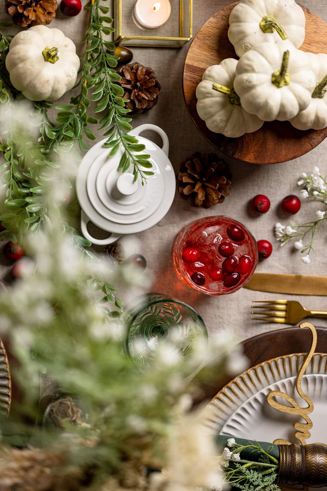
**Question:** Compared with the brown pinecone at (204, 179), is the white pumpkin at (275, 81) closer to the camera?
**Answer:** yes

**Question:** Compared with the pumpkin stem at (282, 72), is the red cranberry drink closer to the camera?
**Answer:** no

**Question:** How far off is the green cloth napkin from whoever took this picture? Measure in centimetres.
**Answer:** 63.1 cm

**Question:** How far away from the viewer does the white ceramic cocotte sit? Measure in centimetres.
**Answer:** 61.6 cm

**Question:** Could you check if the spot at (14, 260) is closer to the camera than 30 cm?
**Answer:** no

